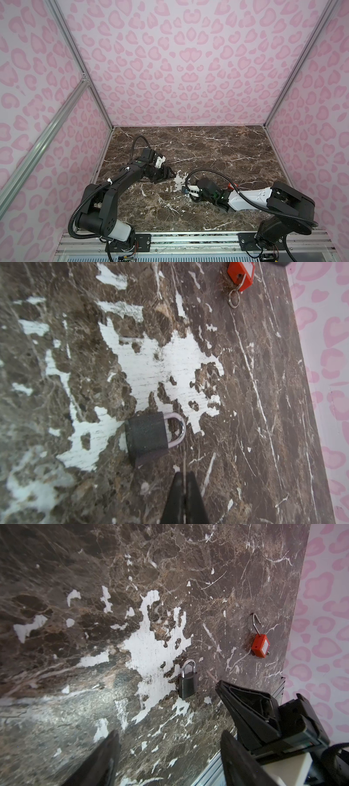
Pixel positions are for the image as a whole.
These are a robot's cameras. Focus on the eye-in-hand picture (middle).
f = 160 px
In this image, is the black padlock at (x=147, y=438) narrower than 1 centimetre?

No

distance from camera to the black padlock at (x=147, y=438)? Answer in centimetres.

Roughly 11.3 centimetres

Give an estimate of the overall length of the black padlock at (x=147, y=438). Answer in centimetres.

Roughly 5.0 centimetres

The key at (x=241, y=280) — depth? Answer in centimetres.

Roughly 23.4 centimetres

